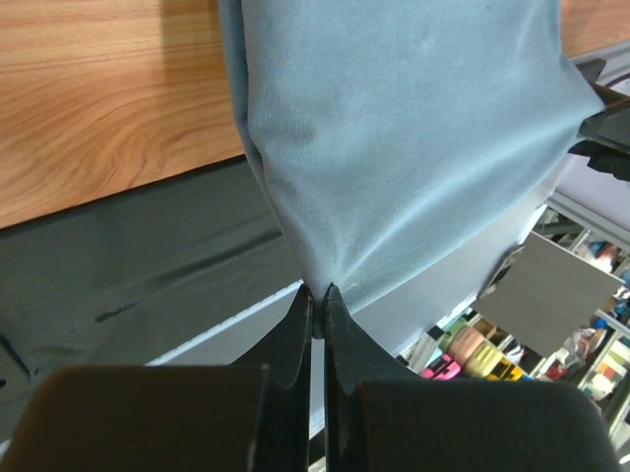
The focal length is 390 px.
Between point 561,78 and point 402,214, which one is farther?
point 561,78

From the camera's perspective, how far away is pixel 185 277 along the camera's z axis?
0.686 ft

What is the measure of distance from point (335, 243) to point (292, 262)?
127mm

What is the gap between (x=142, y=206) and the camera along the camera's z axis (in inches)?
6.57

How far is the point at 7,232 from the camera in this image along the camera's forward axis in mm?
137

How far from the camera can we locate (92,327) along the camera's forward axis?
0.18 metres

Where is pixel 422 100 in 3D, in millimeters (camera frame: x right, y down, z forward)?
(48, -66, 181)

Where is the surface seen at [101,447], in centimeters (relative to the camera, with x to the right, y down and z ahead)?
(-1.7, 1.6, 2.9)

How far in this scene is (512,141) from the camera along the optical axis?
0.22m

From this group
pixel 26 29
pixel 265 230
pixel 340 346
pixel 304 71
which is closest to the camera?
pixel 340 346

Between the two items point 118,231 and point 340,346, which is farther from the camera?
point 118,231

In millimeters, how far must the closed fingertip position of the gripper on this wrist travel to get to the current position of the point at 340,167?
50

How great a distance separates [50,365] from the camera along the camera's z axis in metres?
0.18

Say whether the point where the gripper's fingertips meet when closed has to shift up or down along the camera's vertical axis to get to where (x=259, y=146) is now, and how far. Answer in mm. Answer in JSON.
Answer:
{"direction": "up", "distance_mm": 53}

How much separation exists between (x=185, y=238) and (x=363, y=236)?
0.303ft

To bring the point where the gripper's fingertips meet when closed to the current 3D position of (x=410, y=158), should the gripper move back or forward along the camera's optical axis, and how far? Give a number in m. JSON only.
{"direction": "forward", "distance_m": 0.029}

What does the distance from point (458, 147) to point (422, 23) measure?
0.06 meters

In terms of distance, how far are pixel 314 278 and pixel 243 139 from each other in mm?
58

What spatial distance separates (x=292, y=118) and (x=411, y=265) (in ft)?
0.29

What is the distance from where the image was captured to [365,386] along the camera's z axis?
0.03 m

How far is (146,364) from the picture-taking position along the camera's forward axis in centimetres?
22.7

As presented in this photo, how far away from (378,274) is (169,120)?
0.356 ft

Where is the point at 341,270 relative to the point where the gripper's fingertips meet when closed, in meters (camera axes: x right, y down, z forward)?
(0.009, -0.008, 0.001)

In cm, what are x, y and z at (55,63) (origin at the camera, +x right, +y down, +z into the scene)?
(-8.3, -5.5, 11.8)

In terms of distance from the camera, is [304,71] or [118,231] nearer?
[304,71]

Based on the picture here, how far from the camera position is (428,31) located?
17.8 cm

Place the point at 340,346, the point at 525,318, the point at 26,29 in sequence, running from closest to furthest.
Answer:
1. the point at 340,346
2. the point at 26,29
3. the point at 525,318
